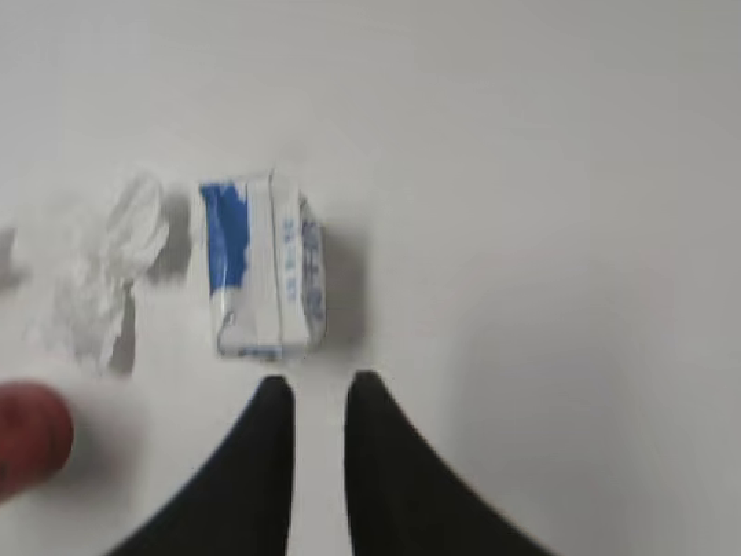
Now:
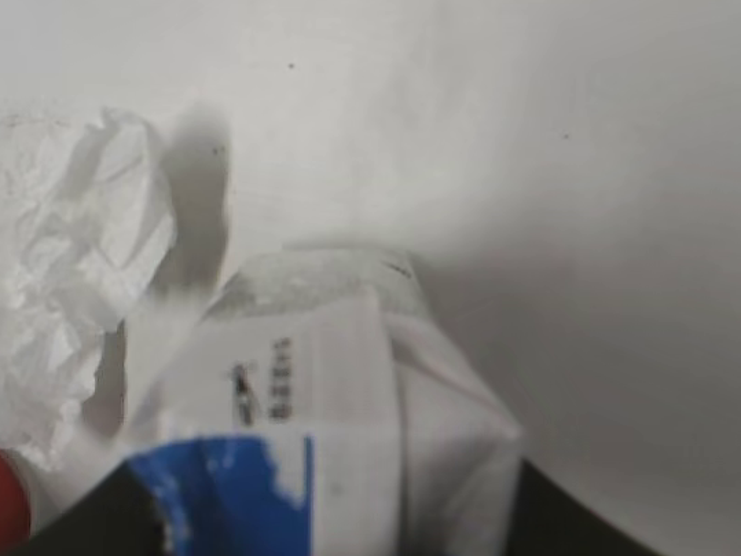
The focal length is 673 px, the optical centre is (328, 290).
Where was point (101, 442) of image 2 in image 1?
[121, 379]
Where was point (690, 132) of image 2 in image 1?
[399, 170]
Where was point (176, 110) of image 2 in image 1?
[161, 184]
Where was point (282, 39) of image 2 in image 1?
[213, 146]
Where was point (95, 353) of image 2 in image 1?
[121, 311]
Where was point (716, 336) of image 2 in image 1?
[432, 259]
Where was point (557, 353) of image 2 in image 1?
[364, 279]
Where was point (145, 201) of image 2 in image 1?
[155, 214]
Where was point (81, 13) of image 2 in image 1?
[111, 143]
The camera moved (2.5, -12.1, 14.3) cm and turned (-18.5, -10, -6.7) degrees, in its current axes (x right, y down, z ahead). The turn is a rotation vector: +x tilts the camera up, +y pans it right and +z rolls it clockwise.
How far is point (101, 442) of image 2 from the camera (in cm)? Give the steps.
In image 1: (121, 379)
Lens distortion: small
Without the rotation = (121, 379) rotated by (18.5, 10, 6.7) degrees = (247, 143)
Shift in y = 143 - 442 = -299 px
Pixels from centre = 143 - 290 = -147 px
Depth = (focal length · move down - pixels from centre · move ahead) / shift = (673 · (-12.1) - (-147) · 14.3) / (-299) = (-8143.3 - (-2102.1)) / (-299) = -6041.2 / (-299) = 20.2 cm
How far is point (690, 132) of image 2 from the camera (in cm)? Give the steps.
In image 1: (399, 170)
Lens distortion: small
Without the rotation = (399, 170) rotated by (18.5, 10, 6.7) degrees = (569, -68)
Shift in y = -68 - 132 = -200 px
Pixels from centre = -68 - 290 = -358 px
Depth = (focal length · move down - pixels from centre · move ahead) / shift = (673 · (-12.1) - (-358) · 14.3) / (-200) = (-8143.3 - (-5119.4)) / (-200) = -3023.9 / (-200) = 15.1 cm
